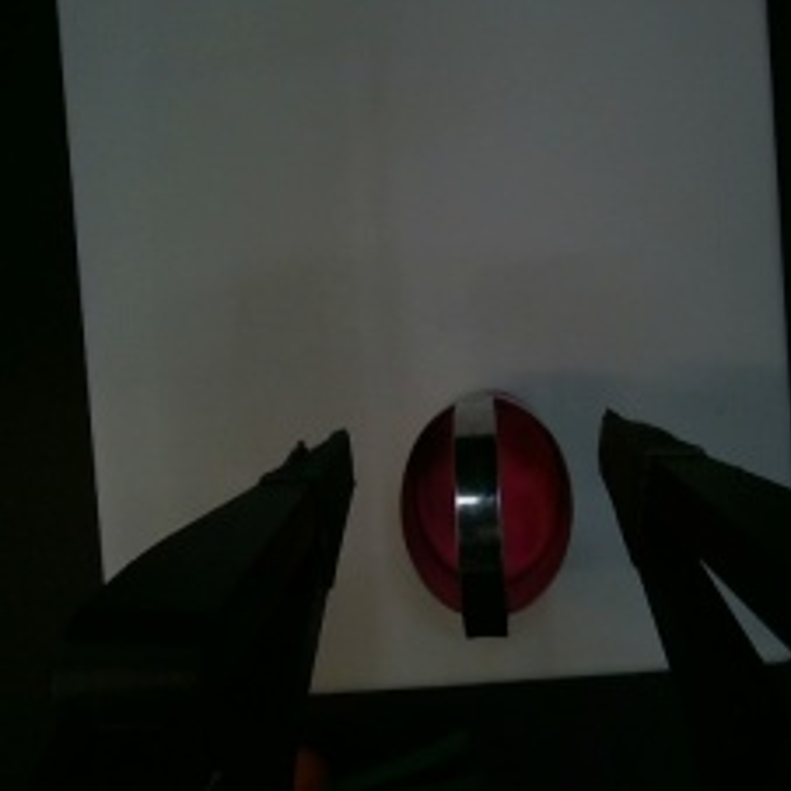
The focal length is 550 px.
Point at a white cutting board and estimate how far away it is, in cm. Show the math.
Location: (365, 187)
Edges: (85, 322), (777, 281)
Span in pixels = sqrt((777 - 85)^2 + (322 - 281)^2) = 693 px
Physical span ≈ 24.7 cm
Depth = focal length * physical span / span in pixels = 550 * 24.7 / 693 = 19.6 cm
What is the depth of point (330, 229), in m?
0.19
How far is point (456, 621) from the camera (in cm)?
19.5
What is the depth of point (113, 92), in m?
0.20
